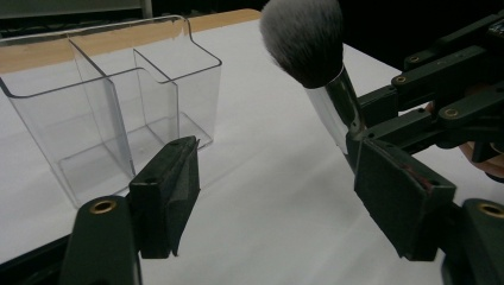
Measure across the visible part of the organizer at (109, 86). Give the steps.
Real span: about 13.2 cm
Opposite edges: (30, 132), (197, 44)
Span in pixels = sqrt((197 - 30)^2 + (132 - 44)^2) = 189 px
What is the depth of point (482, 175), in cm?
29.7
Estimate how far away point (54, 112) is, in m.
0.13
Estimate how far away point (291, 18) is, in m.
0.10
